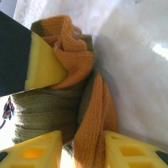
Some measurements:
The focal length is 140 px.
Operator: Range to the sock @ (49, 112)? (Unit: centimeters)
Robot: 9.2
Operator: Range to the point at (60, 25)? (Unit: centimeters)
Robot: 9.7
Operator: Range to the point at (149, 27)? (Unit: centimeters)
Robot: 8.8
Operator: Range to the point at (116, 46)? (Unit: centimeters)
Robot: 10.7
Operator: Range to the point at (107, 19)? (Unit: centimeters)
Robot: 11.8
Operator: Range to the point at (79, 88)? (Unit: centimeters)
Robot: 10.2
